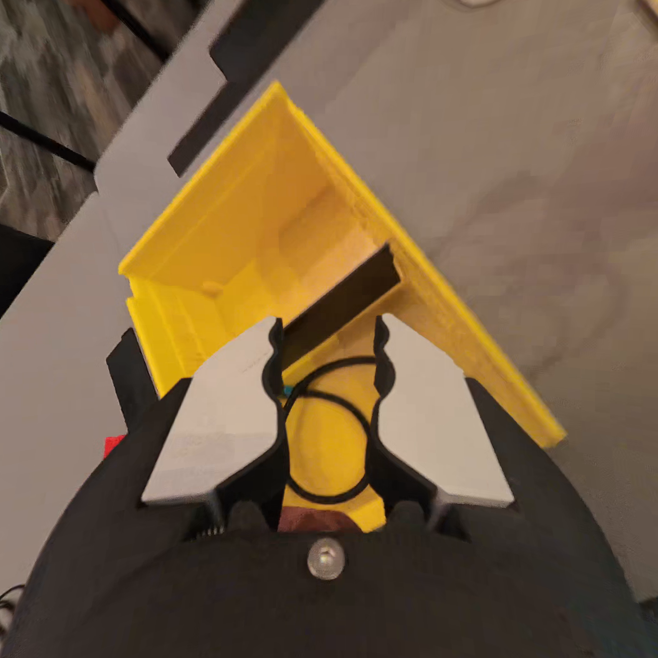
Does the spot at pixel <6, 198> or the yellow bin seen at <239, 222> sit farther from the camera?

spot at pixel <6, 198>

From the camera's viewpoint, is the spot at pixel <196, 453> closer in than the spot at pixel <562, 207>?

yep

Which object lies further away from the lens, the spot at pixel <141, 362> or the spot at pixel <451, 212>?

spot at pixel <141, 362>

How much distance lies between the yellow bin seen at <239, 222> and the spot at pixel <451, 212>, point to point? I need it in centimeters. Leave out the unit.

19.2

